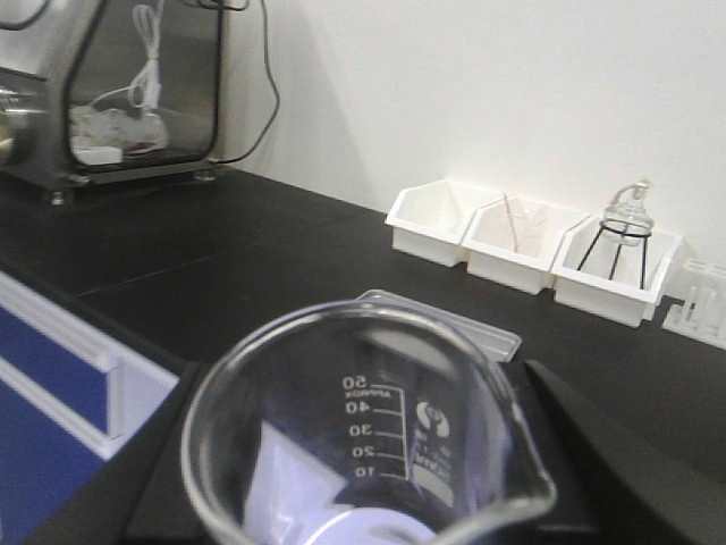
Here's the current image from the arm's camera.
The real-world distance between pixel 573,110 and pixel 24,486 is approximately 120.4 cm.
Measured from the camera, the farther of pixel 428,359 and pixel 210,321 is pixel 210,321.
Of pixel 268,214 and pixel 592,266, the more remote from the camera is pixel 268,214.
The real-world distance between pixel 592,266 and pixel 428,359 is approximately 99.7 cm.
The picture puts pixel 24,486 at a depth of 98.7 cm.
Pixel 573,110 sits 106.5 cm from the camera.
Measured from the camera, pixel 47,59 is 103.4 cm away.
